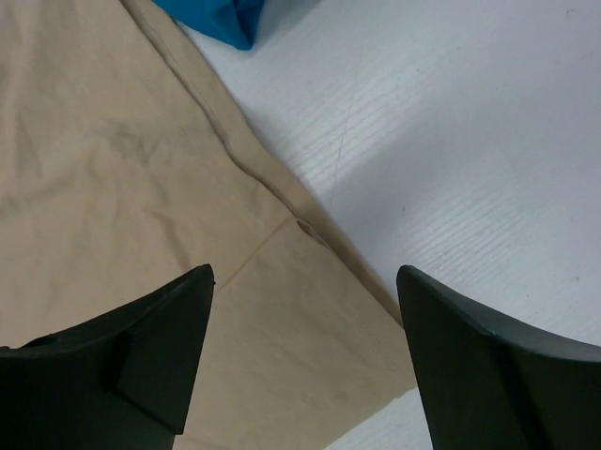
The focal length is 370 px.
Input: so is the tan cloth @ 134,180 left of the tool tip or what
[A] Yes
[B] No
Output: [A]
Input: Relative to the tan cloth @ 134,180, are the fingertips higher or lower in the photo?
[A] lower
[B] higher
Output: [A]
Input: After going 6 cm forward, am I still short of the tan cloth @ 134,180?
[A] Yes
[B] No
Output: [A]
